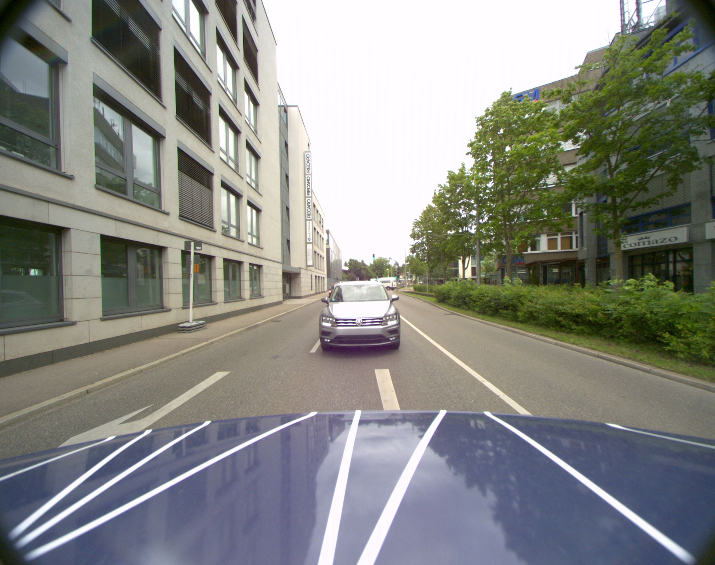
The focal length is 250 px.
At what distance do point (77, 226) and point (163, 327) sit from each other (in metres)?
3.49

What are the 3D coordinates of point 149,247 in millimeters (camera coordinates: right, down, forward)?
(-6147, -1113, 7361)

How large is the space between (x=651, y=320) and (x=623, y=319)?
51cm

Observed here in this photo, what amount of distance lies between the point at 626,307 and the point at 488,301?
476cm

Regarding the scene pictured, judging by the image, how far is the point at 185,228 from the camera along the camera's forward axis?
897cm

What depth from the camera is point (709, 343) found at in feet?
13.4

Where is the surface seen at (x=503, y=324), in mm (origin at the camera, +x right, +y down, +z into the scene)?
(5392, 1451, 9359)

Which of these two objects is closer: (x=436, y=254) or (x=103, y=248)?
(x=103, y=248)

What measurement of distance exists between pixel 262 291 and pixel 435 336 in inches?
468

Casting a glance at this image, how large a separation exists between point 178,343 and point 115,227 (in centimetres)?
341

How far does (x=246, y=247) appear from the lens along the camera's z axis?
13.7 metres

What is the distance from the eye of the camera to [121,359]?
229 inches

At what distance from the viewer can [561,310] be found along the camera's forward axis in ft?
22.7

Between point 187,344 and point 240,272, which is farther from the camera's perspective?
point 240,272

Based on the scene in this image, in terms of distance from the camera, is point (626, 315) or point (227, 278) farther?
point (227, 278)

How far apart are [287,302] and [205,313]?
12265 mm

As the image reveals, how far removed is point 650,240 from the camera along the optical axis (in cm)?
1308

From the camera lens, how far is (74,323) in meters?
5.38

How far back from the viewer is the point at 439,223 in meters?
28.2

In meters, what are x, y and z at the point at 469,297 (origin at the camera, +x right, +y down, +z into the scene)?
(5.54, 0.60, 12.62)

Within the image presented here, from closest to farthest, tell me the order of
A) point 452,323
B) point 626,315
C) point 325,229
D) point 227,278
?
point 626,315 < point 452,323 < point 227,278 < point 325,229

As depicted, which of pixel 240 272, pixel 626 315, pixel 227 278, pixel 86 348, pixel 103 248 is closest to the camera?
pixel 626 315

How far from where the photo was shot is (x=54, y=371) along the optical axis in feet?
16.4
